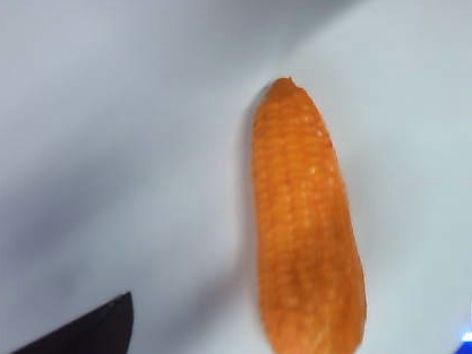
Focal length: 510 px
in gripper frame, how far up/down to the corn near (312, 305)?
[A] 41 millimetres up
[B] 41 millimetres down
[B]
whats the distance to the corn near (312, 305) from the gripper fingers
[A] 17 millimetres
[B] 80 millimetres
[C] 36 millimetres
[B]
